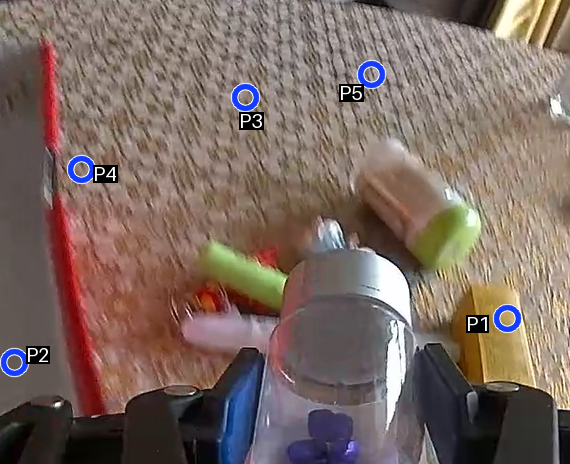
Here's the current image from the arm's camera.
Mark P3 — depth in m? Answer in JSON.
{"value_m": 0.473}
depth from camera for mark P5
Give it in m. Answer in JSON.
{"value_m": 0.544}
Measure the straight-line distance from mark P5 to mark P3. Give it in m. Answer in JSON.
{"value_m": 0.137}
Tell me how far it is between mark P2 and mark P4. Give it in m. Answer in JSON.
{"value_m": 0.149}
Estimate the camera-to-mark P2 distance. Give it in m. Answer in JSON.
{"value_m": 0.267}
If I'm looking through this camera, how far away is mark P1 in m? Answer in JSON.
{"value_m": 0.313}
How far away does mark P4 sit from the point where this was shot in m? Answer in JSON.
{"value_m": 0.376}
